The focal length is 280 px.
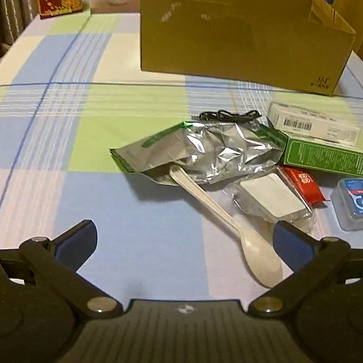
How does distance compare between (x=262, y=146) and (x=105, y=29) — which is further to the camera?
(x=105, y=29)

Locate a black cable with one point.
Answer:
(226, 115)

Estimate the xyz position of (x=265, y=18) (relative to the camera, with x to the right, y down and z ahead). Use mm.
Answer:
(117, -223, 333)

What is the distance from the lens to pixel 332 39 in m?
0.34

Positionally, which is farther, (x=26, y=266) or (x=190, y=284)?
(x=190, y=284)

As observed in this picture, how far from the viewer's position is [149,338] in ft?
0.17

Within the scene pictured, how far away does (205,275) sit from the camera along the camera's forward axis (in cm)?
24.8

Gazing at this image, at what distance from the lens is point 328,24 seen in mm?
409

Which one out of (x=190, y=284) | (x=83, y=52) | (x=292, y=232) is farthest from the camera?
(x=83, y=52)

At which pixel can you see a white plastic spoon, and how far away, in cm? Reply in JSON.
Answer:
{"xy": [229, 224], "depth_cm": 25.6}

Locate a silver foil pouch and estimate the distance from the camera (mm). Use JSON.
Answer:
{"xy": [211, 151], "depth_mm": 296}

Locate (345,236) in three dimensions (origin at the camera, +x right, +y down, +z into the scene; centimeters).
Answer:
(18.4, 6.6, 27.9)

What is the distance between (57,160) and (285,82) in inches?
14.32

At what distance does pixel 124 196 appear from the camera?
29.1 cm

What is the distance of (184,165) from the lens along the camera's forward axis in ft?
0.92

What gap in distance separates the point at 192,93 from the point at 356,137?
0.24m

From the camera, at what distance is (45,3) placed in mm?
489

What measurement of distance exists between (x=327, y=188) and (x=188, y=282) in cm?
20.4

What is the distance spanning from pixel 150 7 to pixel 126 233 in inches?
11.59

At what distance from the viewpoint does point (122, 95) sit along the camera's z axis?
0.39 meters
